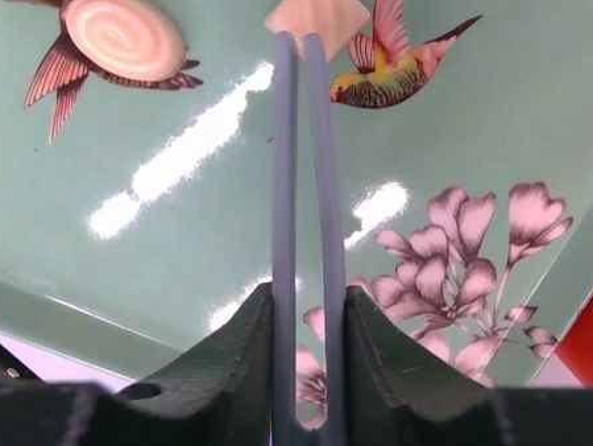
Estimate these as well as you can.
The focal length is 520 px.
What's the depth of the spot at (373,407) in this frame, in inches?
The depth of the spot at (373,407) is 2.9 in.
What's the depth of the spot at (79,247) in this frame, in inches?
The depth of the spot at (79,247) is 8.0 in.
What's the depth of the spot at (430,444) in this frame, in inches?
The depth of the spot at (430,444) is 1.8 in.
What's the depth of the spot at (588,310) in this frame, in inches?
The depth of the spot at (588,310) is 7.6 in.
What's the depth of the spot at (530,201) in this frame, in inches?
The depth of the spot at (530,201) is 7.8 in.
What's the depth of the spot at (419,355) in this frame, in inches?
The depth of the spot at (419,355) is 3.6 in.
